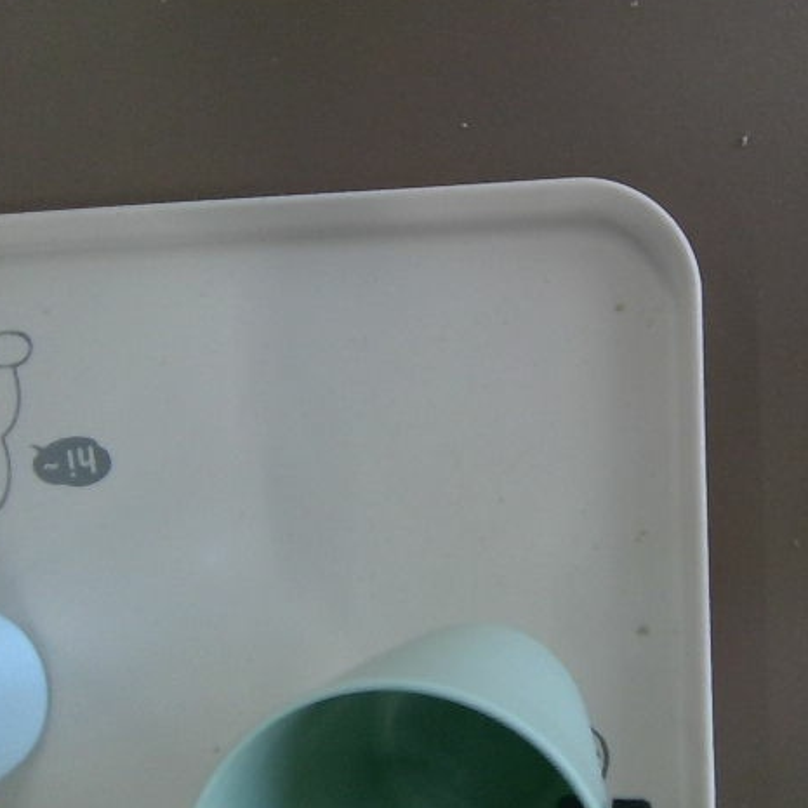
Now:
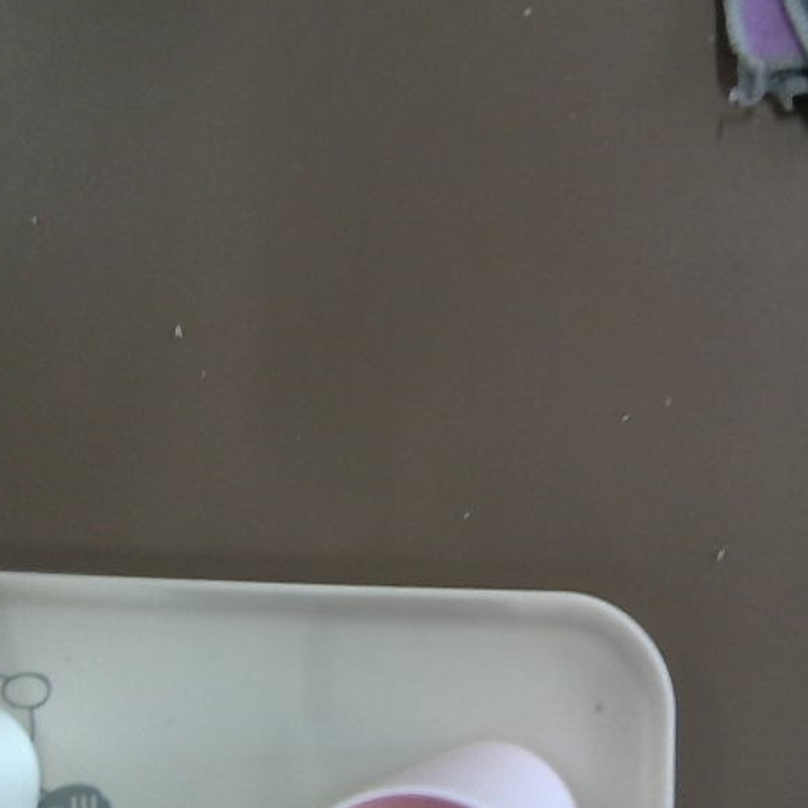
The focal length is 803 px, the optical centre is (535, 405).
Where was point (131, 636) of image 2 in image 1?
[112, 282]
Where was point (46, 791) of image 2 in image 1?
[39, 447]
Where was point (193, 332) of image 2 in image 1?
out of view
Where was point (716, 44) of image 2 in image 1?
out of view
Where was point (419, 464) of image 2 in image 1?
[411, 72]
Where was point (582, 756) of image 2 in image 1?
[601, 358]
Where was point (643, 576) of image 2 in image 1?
[660, 168]
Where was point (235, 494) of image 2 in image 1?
[211, 123]
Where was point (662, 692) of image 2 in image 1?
[685, 279]
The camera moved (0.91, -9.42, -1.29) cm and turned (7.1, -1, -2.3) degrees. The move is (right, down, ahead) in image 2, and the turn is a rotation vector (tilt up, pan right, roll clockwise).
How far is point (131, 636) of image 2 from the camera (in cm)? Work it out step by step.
Same point in image 1: (112, 282)
Lens distortion: small
Without the rotation = (112, 282) rotated by (-7.1, 1, 2.3) degrees = (138, 367)
Disparity in y = 367 - 636 = -269 px
Pixels from centre = 367 - 405 = -38 px
Depth = (focal length · move down - pixels from centre · move ahead) / disparity = (803 · (-9.42) - (-38) · (-1.29)) / (-269) = (-7564.26 - 49.02) / (-269) = -7613.28 / (-269) = 28.3 cm
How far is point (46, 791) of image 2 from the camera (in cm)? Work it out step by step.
Same point in image 1: (39, 447)
Lens distortion: small
Without the rotation = (39, 447) rotated by (-7.1, 1, 2.3) degrees = (49, 527)
Disparity in y = 527 - 791 = -264 px
Pixels from centre = 527 - 405 = 122 px
Depth = (focal length · move down - pixels from centre · move ahead) / disparity = (803 · (-9.42) - 122 · (-1.29)) / (-264) = (-7564.26 - (-157.38)) / (-264) = -7406.88 / (-264) = 28.1 cm
